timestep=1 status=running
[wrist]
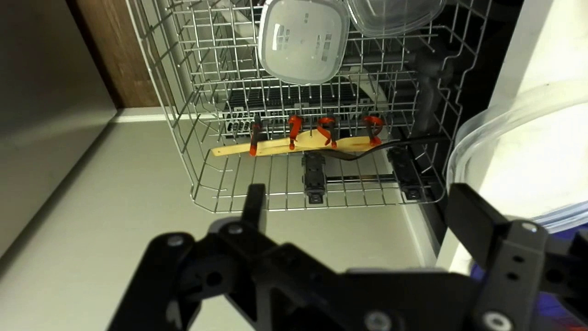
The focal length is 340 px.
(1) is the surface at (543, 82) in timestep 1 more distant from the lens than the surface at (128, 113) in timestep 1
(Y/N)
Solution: N.
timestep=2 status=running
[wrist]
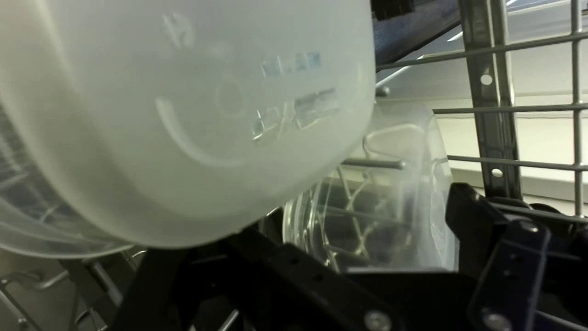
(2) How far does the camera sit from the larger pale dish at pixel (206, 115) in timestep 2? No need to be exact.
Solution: Measured from the camera, the larger pale dish at pixel (206, 115) in timestep 2 is 3in away.
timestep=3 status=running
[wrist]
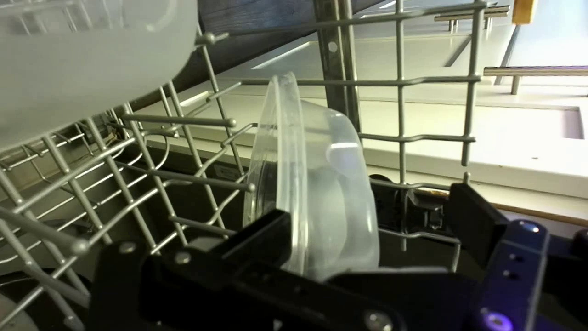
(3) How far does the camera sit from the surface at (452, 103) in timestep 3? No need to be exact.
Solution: As far as I can tell, the surface at (452, 103) in timestep 3 is 17in from the camera.
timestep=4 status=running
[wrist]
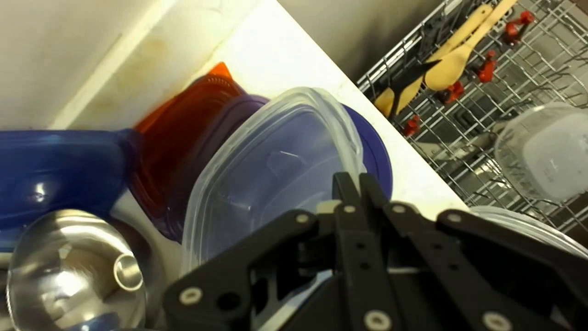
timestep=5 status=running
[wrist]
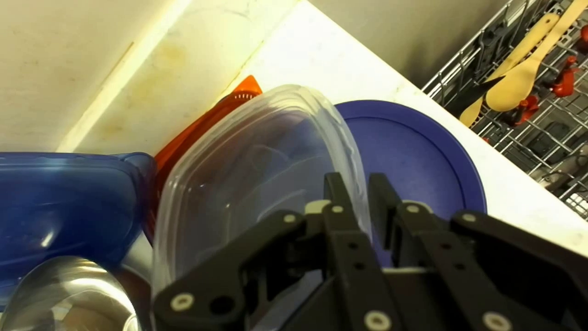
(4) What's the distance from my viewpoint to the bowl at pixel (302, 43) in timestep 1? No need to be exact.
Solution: The scene depth at the bowl at pixel (302, 43) in timestep 1 is 23in.
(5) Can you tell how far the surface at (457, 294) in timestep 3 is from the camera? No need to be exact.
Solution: The surface at (457, 294) in timestep 3 is at a depth of 3in.
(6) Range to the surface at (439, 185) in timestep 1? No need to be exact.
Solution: The distance from the camera to the surface at (439, 185) in timestep 1 is 29in.
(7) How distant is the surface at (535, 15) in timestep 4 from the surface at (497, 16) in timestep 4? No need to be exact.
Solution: Going straight from the surface at (497, 16) in timestep 4 to the surface at (535, 15) in timestep 4 covers 4in.
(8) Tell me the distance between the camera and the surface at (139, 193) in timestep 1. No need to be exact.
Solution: Measured from the camera, the surface at (139, 193) in timestep 1 is 39in away.
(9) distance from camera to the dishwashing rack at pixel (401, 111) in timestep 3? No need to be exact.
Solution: The dishwashing rack at pixel (401, 111) in timestep 3 appears at a camera distance of 10in.
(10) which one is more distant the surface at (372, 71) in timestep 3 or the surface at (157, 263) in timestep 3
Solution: Of the surface at (372, 71) in timestep 3 and the surface at (157, 263) in timestep 3, the more remote from the camera is the surface at (372, 71) in timestep 3.
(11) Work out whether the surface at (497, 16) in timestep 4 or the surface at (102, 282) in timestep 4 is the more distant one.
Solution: As for the surface at (497, 16) in timestep 4 and the surface at (102, 282) in timestep 4, the farther away is the surface at (497, 16) in timestep 4.
